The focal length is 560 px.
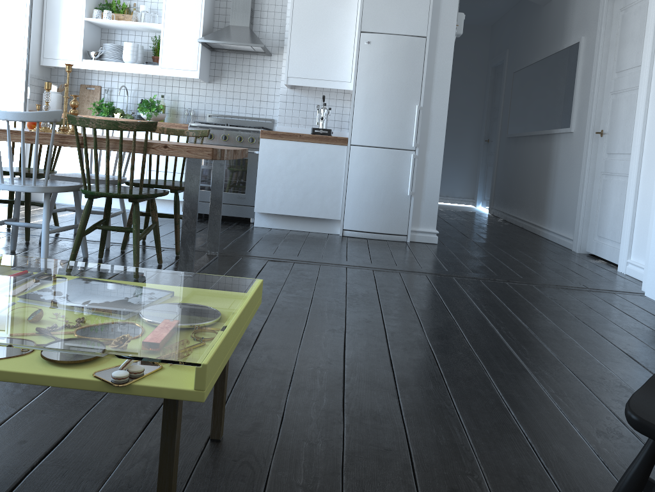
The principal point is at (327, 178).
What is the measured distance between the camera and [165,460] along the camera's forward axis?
100cm

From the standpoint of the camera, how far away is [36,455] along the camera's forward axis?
1.30 metres

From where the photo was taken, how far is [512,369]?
2.12 meters

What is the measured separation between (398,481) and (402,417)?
0.35 meters

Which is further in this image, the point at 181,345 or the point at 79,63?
the point at 181,345

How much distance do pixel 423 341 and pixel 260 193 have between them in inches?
115

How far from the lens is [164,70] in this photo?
18.0 feet

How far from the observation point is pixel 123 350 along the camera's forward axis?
27.1 ft

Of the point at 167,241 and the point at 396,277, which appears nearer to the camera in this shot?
the point at 396,277

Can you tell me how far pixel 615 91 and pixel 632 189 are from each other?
1.06 m

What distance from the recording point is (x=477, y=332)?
2.54 metres

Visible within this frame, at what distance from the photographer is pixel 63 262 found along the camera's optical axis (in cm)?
488

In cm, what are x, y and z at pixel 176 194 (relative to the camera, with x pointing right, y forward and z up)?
(-98, 363, -10)

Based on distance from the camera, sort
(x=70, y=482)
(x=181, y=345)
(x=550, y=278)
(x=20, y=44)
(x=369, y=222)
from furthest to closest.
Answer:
(x=20, y=44), (x=181, y=345), (x=369, y=222), (x=550, y=278), (x=70, y=482)

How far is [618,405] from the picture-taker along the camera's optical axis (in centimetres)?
188

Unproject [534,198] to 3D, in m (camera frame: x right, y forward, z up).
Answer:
(2.46, 6.68, -0.24)

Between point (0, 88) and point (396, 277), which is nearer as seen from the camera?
point (396, 277)

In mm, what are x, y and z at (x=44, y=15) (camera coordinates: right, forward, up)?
(-2766, 5505, 1591)

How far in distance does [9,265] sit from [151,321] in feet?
8.06

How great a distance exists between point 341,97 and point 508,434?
436 centimetres

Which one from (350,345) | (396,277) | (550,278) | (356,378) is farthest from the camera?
(550,278)

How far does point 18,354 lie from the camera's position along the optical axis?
0.99 meters

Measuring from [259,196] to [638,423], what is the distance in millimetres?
4324
